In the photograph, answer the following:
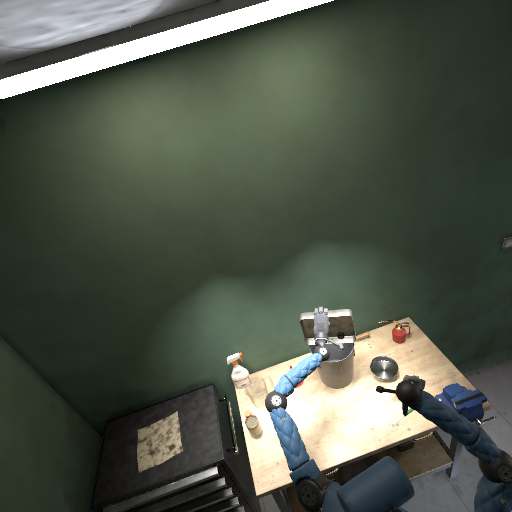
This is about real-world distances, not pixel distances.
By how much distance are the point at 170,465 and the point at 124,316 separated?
0.791m

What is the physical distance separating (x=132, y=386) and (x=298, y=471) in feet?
3.654

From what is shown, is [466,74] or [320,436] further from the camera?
[320,436]

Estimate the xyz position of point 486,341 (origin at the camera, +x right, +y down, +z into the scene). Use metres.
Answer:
(1.750, 0.649, 2.460)

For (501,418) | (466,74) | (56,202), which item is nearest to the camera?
(56,202)

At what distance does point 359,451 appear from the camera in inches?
60.50

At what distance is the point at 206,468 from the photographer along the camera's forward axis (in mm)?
1602

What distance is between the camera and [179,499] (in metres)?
1.648

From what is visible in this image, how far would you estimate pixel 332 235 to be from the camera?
1653 millimetres

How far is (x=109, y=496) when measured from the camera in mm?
1589

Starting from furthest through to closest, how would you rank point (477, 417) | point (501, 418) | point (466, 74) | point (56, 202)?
point (501, 418)
point (477, 417)
point (466, 74)
point (56, 202)

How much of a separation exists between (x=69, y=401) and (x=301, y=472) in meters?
1.379

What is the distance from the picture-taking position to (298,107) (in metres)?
1.302

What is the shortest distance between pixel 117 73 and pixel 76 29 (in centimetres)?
53.5

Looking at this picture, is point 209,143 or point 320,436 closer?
point 209,143

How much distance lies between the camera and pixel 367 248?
5.730 ft

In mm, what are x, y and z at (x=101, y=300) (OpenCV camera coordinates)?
(-737, 212, 1545)

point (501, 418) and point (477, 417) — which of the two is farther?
point (501, 418)

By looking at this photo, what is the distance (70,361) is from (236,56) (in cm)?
163.6

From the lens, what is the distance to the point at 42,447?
1547 mm

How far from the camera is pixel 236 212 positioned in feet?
4.827

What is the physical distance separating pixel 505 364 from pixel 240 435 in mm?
2174

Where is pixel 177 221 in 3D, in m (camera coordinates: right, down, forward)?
(-0.347, -0.152, 1.431)
